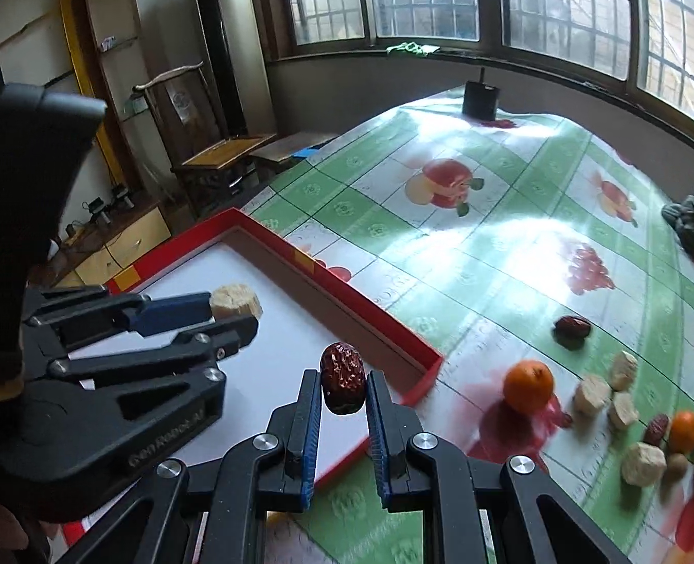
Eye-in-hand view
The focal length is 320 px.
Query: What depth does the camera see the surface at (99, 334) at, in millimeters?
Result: Approximately 121 millimeters
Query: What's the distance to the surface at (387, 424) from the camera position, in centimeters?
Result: Approximately 8.3 centimeters
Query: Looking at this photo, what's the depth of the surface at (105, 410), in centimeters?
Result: Approximately 6.3 centimeters
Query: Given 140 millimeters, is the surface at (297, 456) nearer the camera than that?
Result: Yes
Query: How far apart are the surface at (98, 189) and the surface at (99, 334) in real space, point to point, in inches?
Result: Approximately 77.5 inches
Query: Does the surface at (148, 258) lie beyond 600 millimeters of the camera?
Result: No
